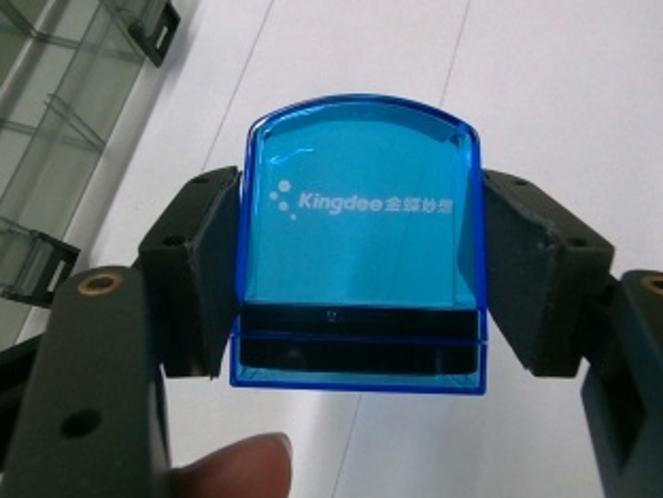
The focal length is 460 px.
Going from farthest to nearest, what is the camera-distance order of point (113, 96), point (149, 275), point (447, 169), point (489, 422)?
point (113, 96)
point (489, 422)
point (447, 169)
point (149, 275)

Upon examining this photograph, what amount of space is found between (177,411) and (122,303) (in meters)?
0.12

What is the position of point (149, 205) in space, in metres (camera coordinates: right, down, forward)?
(-0.079, -0.019, 0.199)

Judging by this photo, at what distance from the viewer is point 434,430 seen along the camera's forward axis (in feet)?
0.56

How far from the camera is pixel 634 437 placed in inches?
2.64

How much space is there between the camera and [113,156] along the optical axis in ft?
0.68

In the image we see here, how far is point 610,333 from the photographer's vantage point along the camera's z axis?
0.07 meters

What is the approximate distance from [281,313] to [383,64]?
160 mm

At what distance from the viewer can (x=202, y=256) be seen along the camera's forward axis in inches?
3.06

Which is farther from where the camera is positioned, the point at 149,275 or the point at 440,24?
the point at 440,24

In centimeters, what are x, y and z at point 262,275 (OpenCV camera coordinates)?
(-1.4, 0.5, 9.2)

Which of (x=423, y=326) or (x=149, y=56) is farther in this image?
(x=149, y=56)

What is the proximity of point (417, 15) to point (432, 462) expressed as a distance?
0.20 m

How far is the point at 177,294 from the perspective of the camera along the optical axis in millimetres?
77

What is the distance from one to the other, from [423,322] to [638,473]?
40mm

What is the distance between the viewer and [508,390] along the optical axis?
0.17m

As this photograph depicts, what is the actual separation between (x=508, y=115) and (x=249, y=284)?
15.9 cm

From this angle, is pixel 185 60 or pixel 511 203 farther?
pixel 185 60

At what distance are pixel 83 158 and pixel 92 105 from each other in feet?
0.07

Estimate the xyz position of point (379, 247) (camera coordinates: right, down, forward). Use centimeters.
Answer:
(1.0, 0.0, 9.3)

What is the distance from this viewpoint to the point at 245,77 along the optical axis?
214 mm

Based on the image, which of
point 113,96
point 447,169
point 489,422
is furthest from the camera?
point 113,96

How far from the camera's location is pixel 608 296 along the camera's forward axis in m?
0.08
